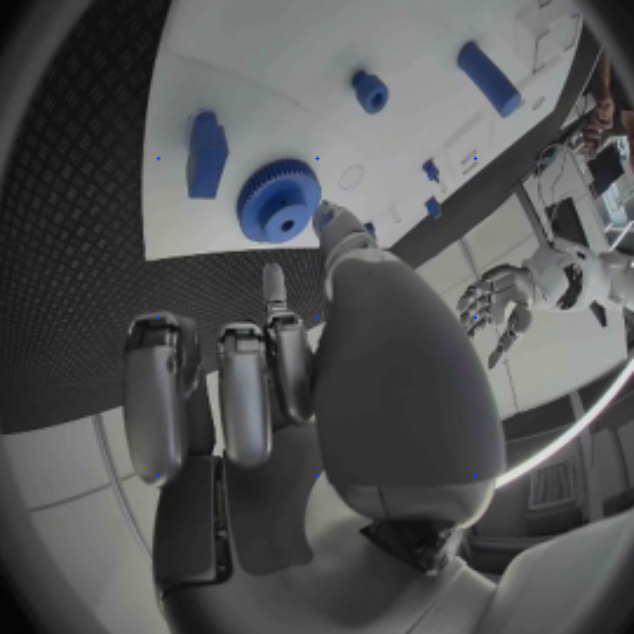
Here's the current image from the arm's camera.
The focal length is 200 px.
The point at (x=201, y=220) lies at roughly 12 cm from the camera.
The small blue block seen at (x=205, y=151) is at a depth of 6 cm.
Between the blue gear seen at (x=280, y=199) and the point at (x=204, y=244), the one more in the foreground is the blue gear seen at (x=280, y=199).
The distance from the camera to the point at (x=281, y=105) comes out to 8 cm.
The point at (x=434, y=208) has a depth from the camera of 26 cm.
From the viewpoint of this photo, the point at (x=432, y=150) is 16 cm away.
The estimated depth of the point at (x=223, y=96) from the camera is 6 cm.
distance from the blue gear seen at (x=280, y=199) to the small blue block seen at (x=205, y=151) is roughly 6 cm
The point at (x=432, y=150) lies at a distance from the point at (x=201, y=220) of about 22 cm.
